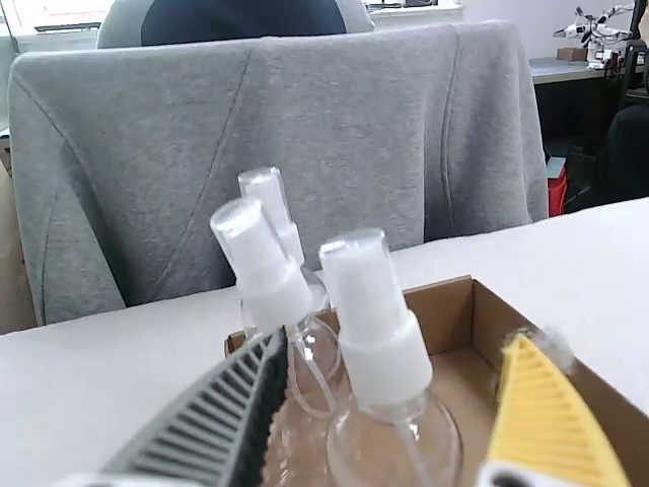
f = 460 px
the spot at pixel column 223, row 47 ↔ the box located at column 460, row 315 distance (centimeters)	26.4
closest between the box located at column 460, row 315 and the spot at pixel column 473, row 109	box located at column 460, row 315
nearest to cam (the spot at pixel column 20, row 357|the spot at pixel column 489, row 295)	spot at pixel column 489, row 295
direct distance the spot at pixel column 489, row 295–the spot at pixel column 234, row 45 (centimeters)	26.3
